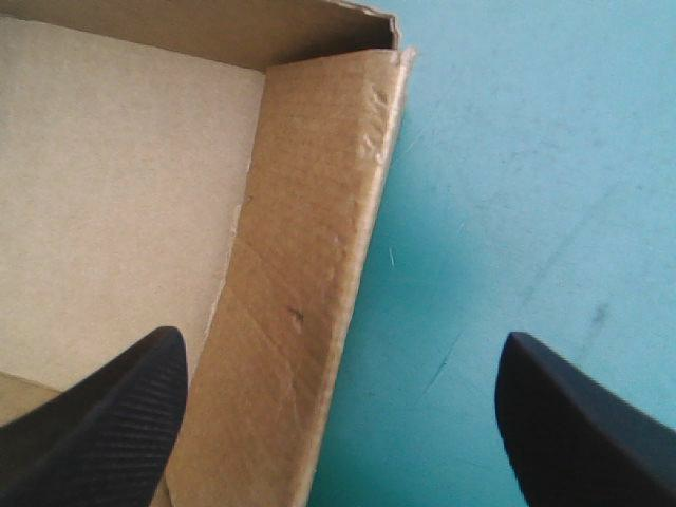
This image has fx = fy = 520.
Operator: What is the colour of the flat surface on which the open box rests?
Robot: Teal blue
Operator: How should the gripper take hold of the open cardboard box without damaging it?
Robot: It should place one finger on each side of a box wall and close gently to avoid crushing the cardboard.
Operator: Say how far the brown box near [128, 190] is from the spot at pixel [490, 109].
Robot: 17.4 cm
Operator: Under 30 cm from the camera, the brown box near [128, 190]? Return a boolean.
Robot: true
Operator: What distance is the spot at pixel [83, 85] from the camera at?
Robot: 25.3 cm
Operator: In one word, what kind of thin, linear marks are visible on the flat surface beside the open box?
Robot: Scratches
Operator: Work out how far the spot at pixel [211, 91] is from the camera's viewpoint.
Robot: 24.5 cm
